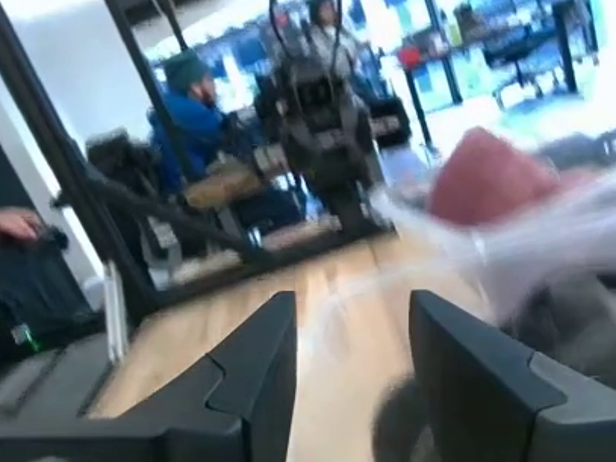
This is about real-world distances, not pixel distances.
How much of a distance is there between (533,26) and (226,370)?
471.1 centimetres

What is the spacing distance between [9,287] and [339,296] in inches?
22.27

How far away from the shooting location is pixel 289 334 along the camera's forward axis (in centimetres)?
8.4

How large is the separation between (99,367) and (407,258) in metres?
0.462

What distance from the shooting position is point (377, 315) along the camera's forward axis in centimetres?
54.3

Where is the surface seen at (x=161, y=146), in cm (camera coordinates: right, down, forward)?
(-63.9, -37.0, 216.0)

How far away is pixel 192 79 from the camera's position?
2.329 metres

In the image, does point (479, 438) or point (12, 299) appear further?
point (12, 299)

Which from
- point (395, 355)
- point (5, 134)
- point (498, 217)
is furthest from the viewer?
point (5, 134)

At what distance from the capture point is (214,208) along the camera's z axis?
1.813 m

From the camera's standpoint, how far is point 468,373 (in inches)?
3.00

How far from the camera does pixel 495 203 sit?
360 mm

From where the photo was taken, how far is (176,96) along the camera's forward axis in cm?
226.7

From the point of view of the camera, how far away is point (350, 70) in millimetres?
588

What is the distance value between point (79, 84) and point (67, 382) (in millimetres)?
3200

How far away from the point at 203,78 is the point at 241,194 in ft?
2.770

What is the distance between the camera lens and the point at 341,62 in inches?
22.56

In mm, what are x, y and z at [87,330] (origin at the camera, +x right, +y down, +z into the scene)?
(-374, 170, 834)

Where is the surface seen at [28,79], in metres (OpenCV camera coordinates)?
(-0.396, -0.214, 0.700)

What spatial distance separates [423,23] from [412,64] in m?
0.334

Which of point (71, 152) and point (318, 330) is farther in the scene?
point (71, 152)

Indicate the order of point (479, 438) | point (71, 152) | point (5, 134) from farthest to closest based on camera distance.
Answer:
point (5, 134) > point (71, 152) > point (479, 438)

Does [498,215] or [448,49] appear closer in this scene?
[498,215]
